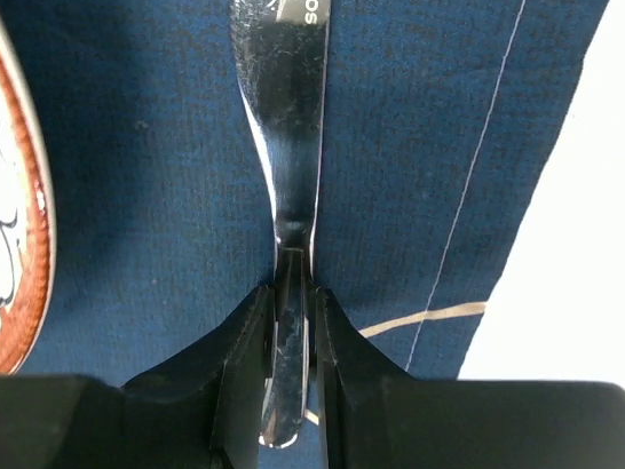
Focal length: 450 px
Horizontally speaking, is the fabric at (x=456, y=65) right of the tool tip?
Yep.
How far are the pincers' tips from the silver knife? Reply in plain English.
My estimate: 8.7 centimeters.
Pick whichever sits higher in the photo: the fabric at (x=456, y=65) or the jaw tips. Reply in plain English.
In the photo, the fabric at (x=456, y=65) appears higher than the jaw tips.
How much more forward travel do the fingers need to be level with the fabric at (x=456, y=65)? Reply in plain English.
About 2.2 centimeters along the axis.
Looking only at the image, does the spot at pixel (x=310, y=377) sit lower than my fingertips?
Yep.
